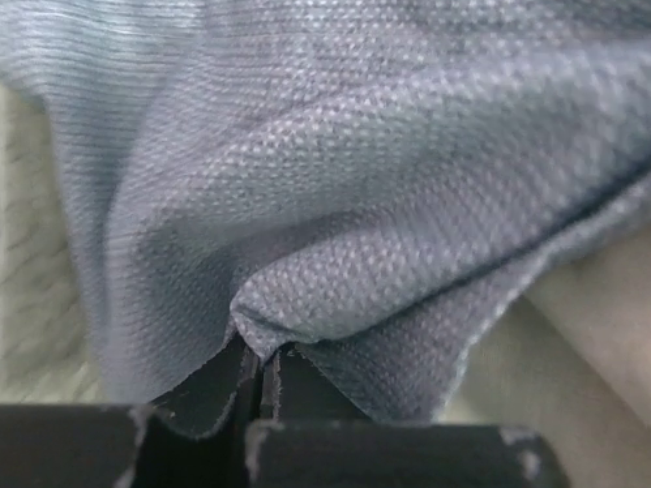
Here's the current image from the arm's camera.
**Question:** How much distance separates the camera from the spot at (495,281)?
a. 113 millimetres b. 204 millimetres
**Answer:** a

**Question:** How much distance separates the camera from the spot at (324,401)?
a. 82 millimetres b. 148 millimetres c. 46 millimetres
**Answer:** a

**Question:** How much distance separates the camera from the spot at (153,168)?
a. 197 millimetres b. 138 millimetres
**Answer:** b

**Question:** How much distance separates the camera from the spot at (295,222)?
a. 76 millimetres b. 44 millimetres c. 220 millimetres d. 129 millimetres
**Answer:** d

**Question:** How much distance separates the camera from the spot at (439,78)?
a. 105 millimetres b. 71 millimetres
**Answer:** a

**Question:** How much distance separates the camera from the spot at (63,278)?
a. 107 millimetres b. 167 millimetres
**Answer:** b

